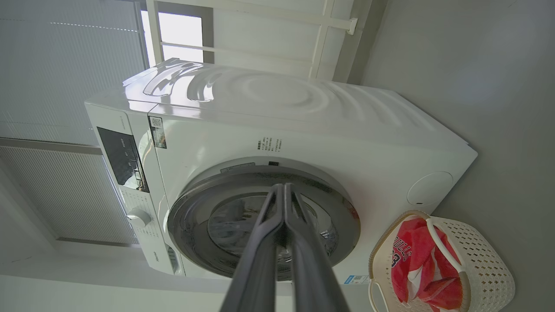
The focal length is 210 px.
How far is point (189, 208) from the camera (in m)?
0.52
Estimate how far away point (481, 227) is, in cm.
48.4
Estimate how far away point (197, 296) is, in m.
2.09
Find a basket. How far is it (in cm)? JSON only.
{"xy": [486, 276], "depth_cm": 37.2}
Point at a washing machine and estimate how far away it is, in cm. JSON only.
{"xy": [214, 131], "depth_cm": 45.3}
